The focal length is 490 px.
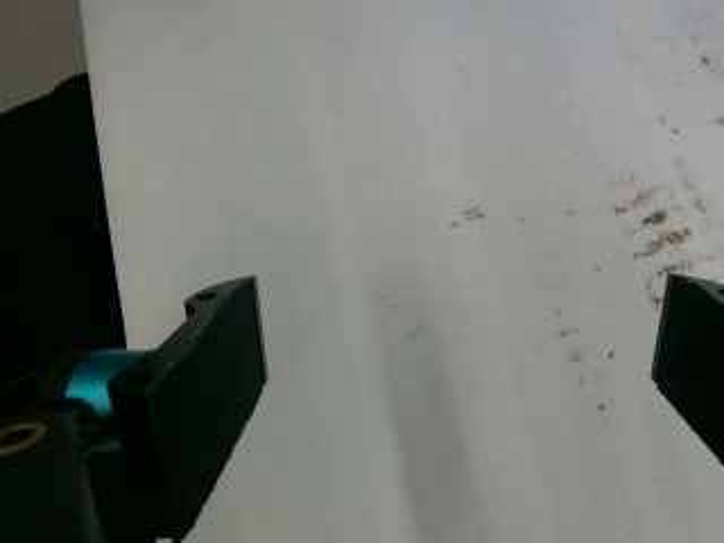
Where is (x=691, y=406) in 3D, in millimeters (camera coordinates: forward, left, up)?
(86, -62, -25)

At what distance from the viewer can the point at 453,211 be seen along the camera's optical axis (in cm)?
21.3

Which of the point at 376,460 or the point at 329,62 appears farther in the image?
the point at 329,62

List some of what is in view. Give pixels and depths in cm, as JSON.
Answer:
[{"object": "sheet", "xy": [381, 136], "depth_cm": 22.5}]

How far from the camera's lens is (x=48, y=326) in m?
0.312

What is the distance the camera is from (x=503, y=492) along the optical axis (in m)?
0.186

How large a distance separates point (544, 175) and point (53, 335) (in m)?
0.294

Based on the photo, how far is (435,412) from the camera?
195 mm

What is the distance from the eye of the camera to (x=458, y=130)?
221mm

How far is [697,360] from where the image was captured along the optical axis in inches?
3.33

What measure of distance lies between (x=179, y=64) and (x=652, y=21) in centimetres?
22.9

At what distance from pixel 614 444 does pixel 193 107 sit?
0.237 metres

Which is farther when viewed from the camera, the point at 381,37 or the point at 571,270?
the point at 381,37

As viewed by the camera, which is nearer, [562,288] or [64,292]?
[562,288]

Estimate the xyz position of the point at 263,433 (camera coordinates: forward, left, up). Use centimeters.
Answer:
(20.2, 3.9, -6.5)

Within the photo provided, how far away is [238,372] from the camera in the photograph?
0.095 m

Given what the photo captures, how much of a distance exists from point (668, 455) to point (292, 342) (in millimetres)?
156

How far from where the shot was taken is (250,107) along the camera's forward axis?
0.776 feet
